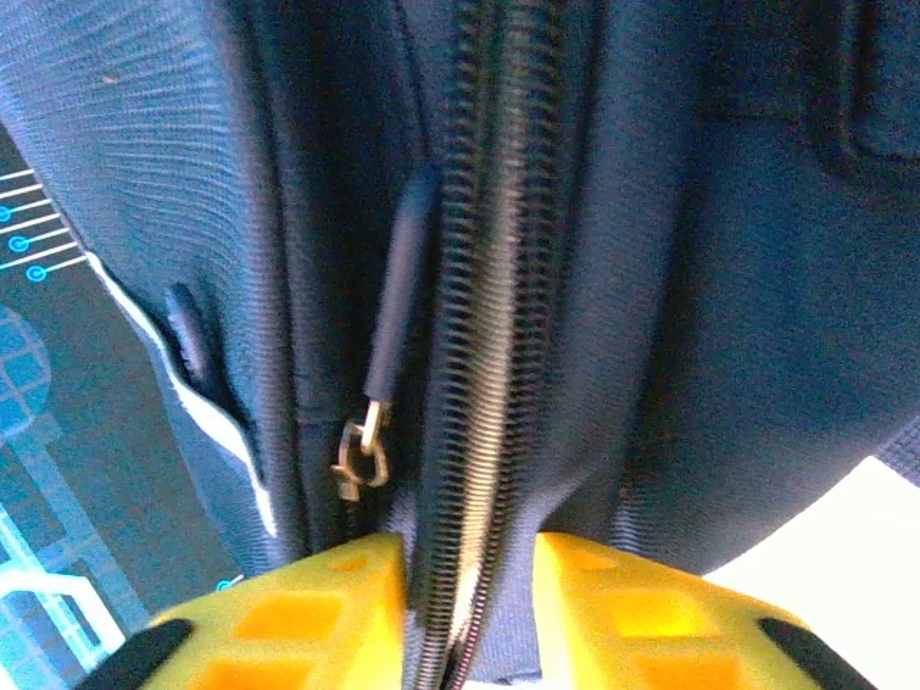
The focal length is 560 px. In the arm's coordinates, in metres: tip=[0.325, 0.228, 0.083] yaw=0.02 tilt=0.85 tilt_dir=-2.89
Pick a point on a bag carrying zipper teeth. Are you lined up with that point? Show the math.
Bag carrying zipper teeth: pixel (488, 288)
Going straight down, the gripper lands at: (470, 559)
Offset right in the image ≈ -0.004 m
Offset up in the image ≈ 0.048 m
Image right, in the arm's axes = (cos(yaw), sin(yaw)) = (cos(0.02), sin(0.02)) = (1.000, 0.020)
Image up, in the arm's axes = (-sin(yaw), cos(yaw)) = (-0.020, 1.000)
Move = offset right * image right + offset up * image up = -0.004 * (1.000, 0.020) + 0.048 * (-0.020, 1.000) = (-0.005, 0.048) m
Target = tip + move = (0.325, 0.228) + (-0.005, 0.048) = (0.320, 0.276) m
Length of the move = sqrt((-0.005)^2 + 0.048^2) = 0.048 m
Lined up (within 0.02 m)? 0.048 >= 0.02, so no
